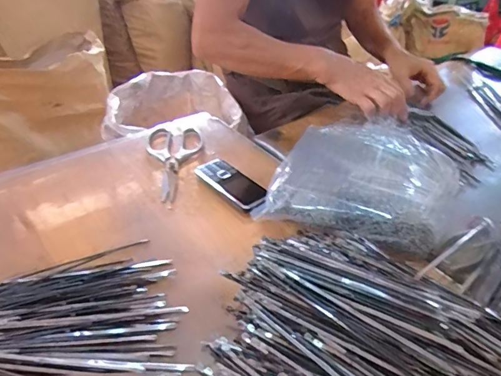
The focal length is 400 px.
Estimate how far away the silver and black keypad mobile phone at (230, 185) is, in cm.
58.4
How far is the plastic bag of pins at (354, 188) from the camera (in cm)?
56.5
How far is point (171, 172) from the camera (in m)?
0.630
